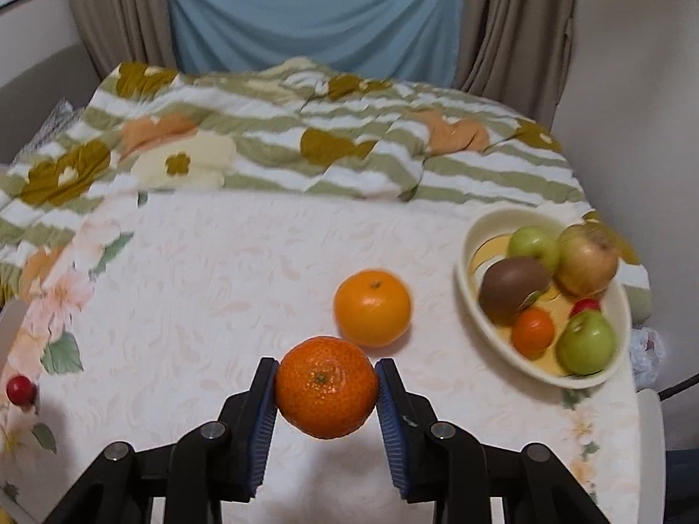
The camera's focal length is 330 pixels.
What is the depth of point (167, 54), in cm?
107.8
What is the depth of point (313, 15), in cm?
104.8
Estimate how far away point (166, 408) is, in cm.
21.7
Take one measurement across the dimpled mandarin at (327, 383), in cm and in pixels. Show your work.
Physical span ≈ 3.5 cm
Edge pixels: (309, 436), (343, 340)
Span in pixels = sqrt((343 - 309)^2 + (436 - 340)^2) = 102 px
